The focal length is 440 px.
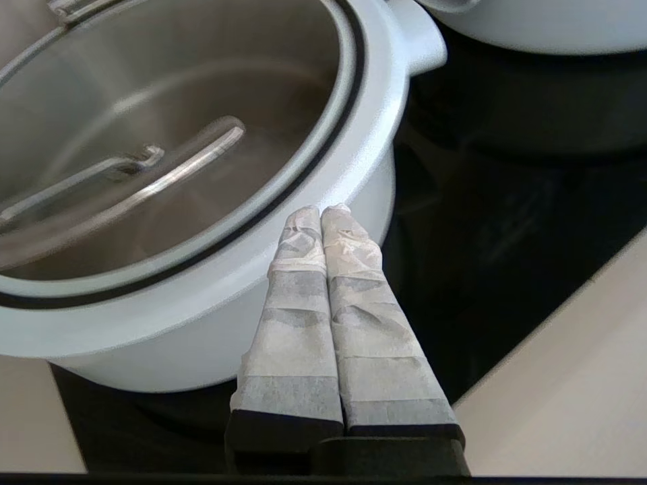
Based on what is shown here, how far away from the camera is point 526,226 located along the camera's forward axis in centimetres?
32.2

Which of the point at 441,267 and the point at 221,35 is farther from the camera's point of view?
the point at 221,35

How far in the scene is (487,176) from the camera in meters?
0.351

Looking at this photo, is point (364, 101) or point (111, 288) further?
point (364, 101)

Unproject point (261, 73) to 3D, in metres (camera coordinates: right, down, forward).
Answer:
(-0.058, -0.155, 0.398)

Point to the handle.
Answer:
(121,178)

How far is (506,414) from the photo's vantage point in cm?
25.7

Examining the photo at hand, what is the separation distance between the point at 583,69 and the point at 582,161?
0.107 meters

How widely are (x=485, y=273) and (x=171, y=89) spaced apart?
0.334 metres

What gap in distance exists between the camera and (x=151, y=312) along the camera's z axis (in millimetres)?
185

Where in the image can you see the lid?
[154,100]

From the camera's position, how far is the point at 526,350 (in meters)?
0.275

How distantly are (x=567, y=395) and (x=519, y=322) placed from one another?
48 mm

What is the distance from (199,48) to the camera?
0.409 metres

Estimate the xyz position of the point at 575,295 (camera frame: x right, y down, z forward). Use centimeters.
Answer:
(15.8, 3.4, 29.0)

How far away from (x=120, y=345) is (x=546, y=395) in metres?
0.233

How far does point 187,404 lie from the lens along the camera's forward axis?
28.1 cm

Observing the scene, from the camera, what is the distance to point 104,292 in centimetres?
19.3

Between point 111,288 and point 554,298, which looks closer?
point 111,288
